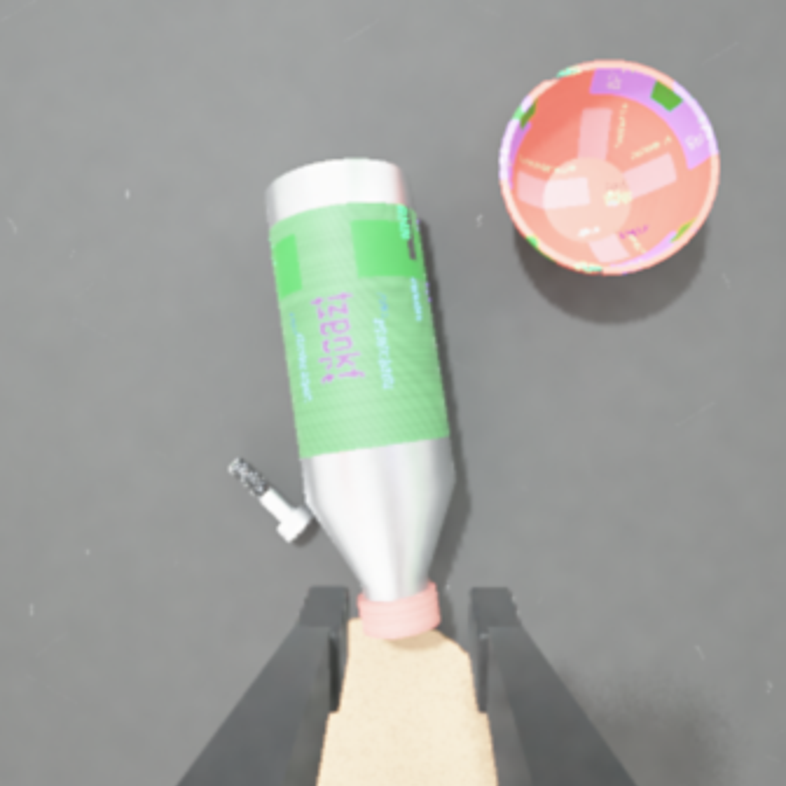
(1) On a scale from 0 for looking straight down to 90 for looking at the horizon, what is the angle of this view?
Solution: ~5°
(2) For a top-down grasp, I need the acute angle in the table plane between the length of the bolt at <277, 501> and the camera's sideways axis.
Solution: ~44°
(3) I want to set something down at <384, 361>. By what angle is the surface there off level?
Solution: ~21°
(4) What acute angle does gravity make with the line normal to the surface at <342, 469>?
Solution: ~20°
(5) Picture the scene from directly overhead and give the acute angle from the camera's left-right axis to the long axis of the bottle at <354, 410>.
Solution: ~82°
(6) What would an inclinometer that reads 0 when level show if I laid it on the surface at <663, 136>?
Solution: ~62°
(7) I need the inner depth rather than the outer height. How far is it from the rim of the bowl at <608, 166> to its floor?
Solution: ~37 millimetres
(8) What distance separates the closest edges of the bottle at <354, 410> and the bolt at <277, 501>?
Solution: ~11 millimetres
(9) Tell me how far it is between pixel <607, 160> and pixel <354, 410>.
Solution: ~160 millimetres
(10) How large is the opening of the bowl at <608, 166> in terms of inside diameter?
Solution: ~77 millimetres
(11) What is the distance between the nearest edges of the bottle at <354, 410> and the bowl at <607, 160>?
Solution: ~35 millimetres
